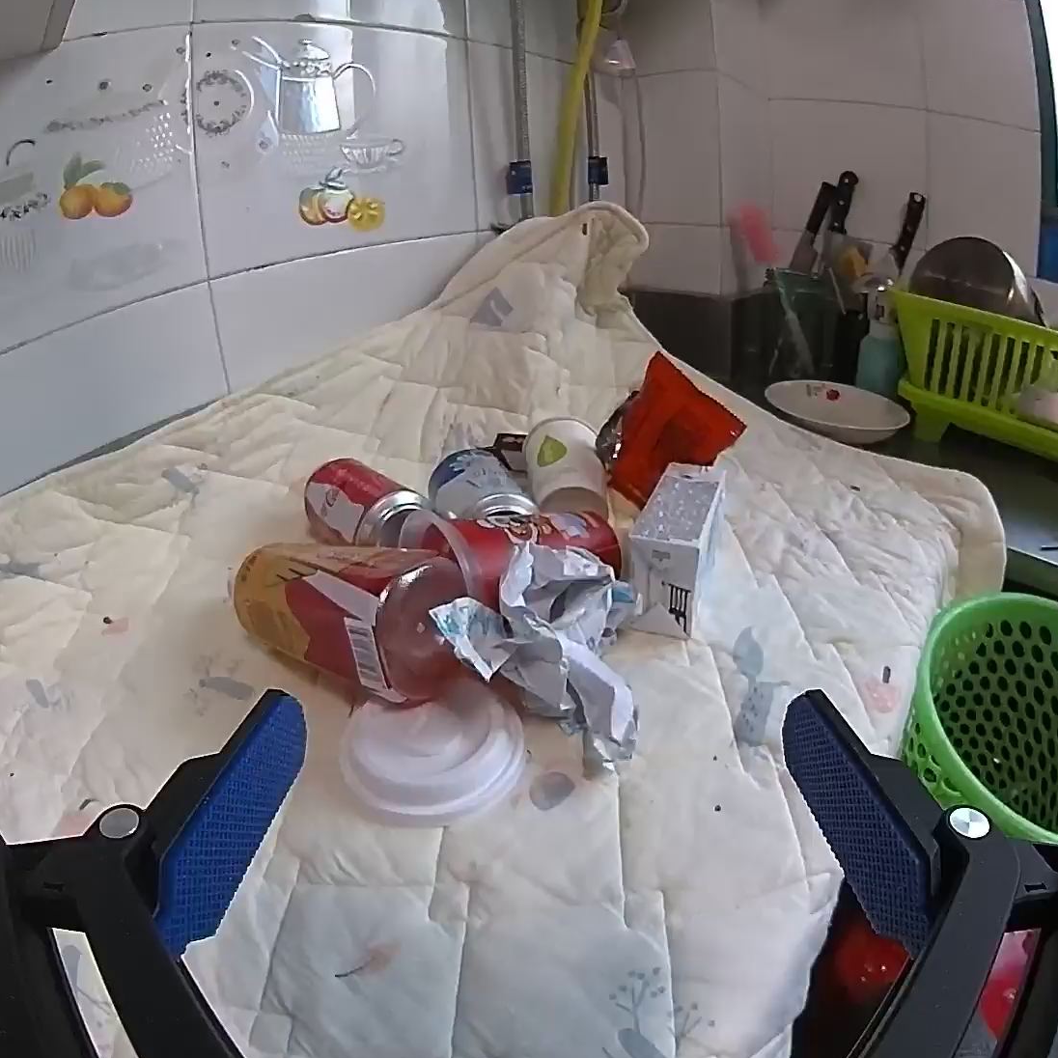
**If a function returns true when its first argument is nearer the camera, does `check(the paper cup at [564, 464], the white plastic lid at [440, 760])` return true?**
no

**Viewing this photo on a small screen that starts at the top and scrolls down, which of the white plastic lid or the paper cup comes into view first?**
the paper cup

